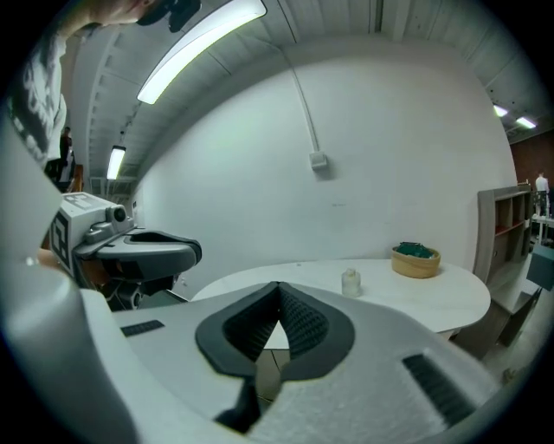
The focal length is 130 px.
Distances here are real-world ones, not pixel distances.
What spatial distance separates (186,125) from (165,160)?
584 mm

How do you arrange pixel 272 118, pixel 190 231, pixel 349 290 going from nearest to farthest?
1. pixel 349 290
2. pixel 272 118
3. pixel 190 231

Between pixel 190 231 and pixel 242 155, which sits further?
pixel 190 231

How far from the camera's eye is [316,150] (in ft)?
2.31

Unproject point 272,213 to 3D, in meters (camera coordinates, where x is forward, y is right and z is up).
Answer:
(0.847, -0.035, 0.028)

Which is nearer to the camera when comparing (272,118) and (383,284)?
(383,284)

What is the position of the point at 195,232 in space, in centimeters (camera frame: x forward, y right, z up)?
(117.3, -82.2, -14.8)

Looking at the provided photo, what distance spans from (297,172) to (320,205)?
9.78 inches

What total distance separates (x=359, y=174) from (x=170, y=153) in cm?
209.2

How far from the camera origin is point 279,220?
83.4cm

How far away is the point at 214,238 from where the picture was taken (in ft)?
3.51

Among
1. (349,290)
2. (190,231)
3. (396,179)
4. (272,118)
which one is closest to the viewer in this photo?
(349,290)

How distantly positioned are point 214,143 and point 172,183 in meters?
0.81

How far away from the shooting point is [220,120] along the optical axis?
3.180 feet

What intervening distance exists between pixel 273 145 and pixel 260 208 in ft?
1.43

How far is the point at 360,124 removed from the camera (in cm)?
59.5

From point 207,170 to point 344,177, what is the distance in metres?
1.09

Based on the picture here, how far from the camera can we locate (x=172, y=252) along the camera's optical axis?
9.0 cm

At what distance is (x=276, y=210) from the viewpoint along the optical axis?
2.735 feet

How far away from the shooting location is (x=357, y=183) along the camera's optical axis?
645 millimetres

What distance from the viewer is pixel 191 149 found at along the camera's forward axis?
1.14 m

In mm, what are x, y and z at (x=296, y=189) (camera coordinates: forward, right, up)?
(776, 115, 173)

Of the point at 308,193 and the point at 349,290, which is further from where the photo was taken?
the point at 308,193
